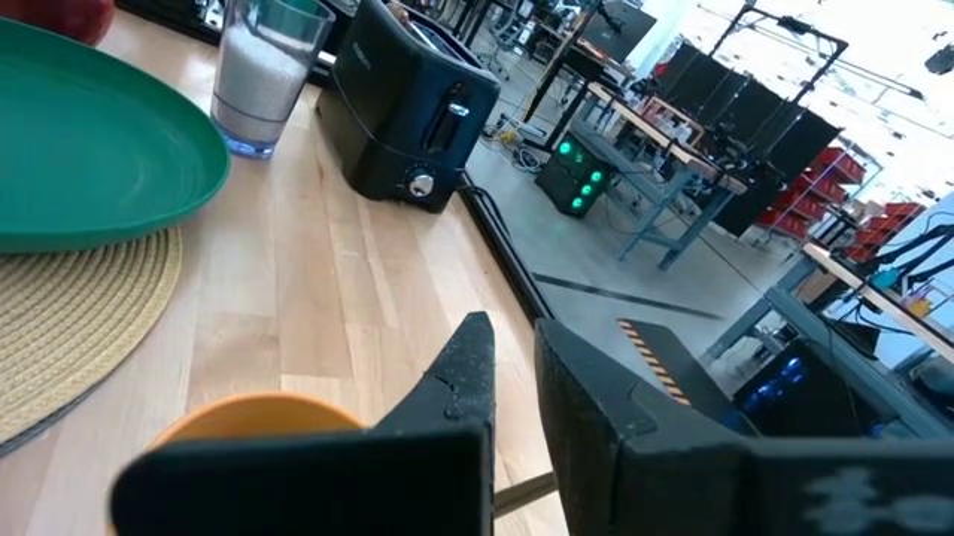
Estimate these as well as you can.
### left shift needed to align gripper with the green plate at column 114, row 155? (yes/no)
Yes.

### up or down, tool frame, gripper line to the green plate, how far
Measured in the wrist cam image, the green plate's vertical distance from the end effector's aim line is 0.4 inches up.

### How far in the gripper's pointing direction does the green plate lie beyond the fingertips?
Along the tool axis, the green plate sits beyond the tool tip by 9.9 inches.

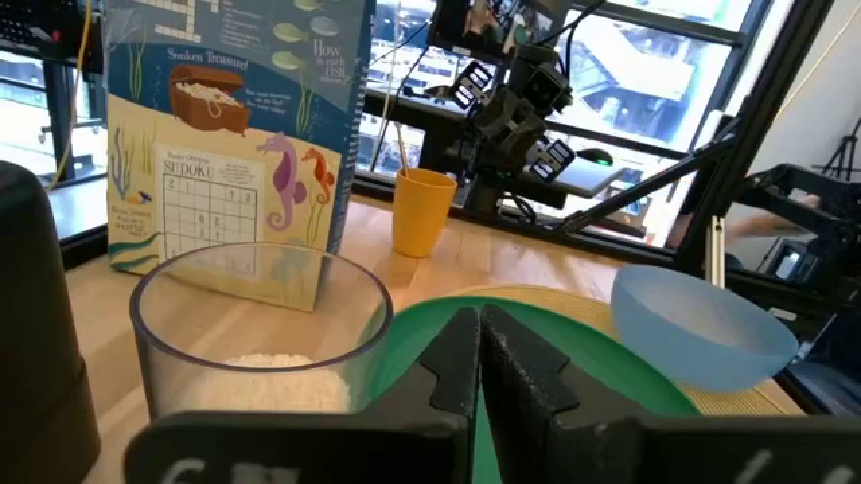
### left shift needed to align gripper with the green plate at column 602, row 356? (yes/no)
No.

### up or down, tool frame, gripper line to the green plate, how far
Measured in the wrist cam image, the green plate's vertical distance from the end effector's aim line is 7.1 inches down.

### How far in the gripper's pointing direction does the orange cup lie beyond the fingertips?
Along the tool axis, the orange cup sits beyond the tool tip by 16.9 inches.

